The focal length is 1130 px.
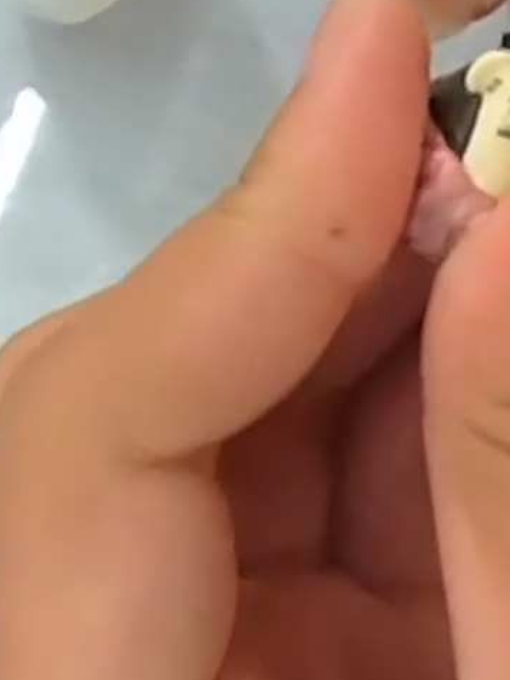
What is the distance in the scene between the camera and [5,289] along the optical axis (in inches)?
6.25

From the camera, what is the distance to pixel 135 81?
16.6 cm

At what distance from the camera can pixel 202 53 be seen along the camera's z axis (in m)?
0.170

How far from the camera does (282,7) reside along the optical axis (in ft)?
0.567

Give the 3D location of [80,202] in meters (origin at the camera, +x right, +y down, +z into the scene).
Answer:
(-0.025, -0.020, 0.162)

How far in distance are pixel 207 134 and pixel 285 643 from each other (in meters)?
0.084

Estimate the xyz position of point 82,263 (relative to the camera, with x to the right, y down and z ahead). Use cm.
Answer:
(-2.5, -1.1, 16.2)

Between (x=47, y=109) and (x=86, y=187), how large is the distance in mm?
13

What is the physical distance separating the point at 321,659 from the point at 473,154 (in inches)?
1.90

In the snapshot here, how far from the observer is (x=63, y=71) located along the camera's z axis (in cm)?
16.4

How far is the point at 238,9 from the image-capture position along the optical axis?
6.78 inches

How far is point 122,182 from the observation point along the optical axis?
0.164 meters

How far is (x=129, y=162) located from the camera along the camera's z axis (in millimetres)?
165

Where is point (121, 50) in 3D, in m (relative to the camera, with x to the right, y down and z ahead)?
(-0.020, -0.044, 0.167)

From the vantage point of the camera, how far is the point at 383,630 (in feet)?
0.363
